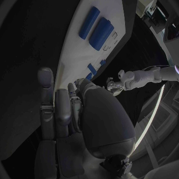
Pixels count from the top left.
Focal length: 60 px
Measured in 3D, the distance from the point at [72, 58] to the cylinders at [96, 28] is 7.4 cm.
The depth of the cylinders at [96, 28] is 10.5 cm.
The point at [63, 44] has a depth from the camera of 8.8 cm.
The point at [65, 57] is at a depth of 11.2 cm.
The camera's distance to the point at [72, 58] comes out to 13.2 cm.
